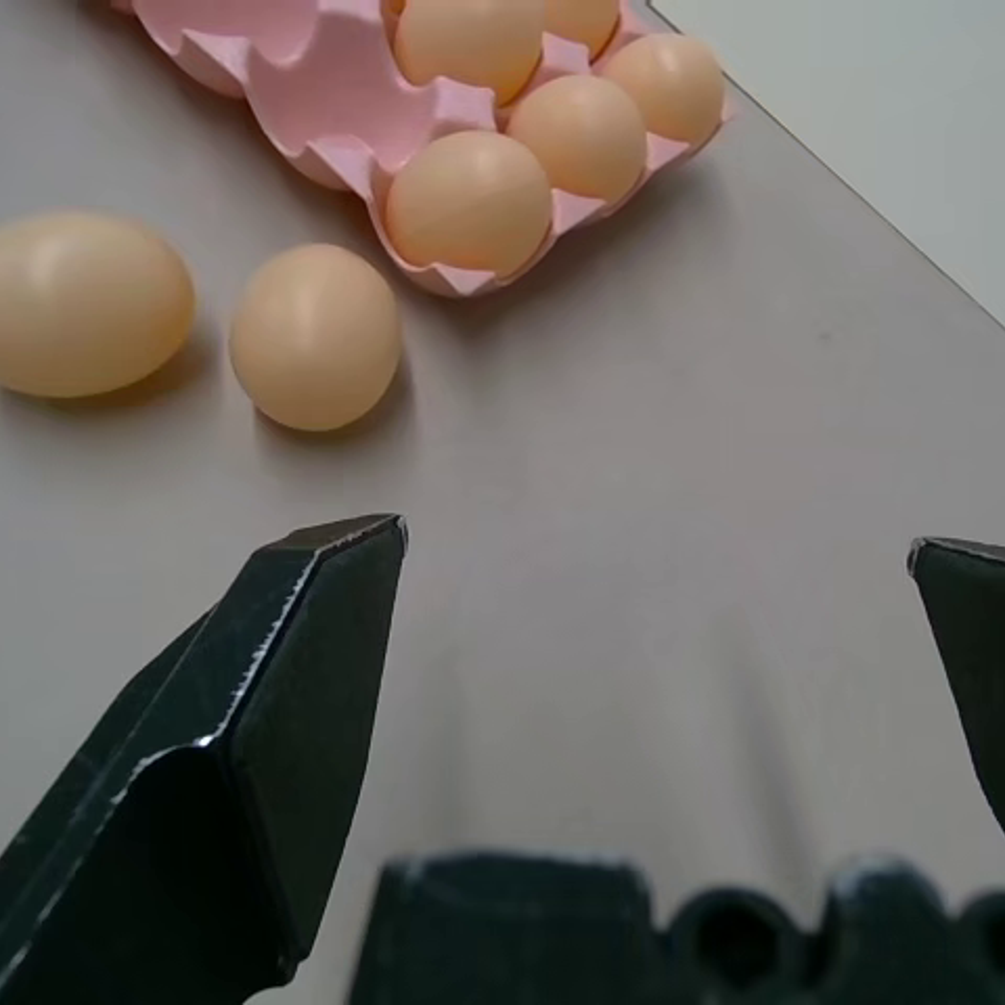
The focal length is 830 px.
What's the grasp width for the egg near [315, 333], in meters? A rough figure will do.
0.04 meters
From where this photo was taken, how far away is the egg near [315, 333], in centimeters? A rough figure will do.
19 centimeters
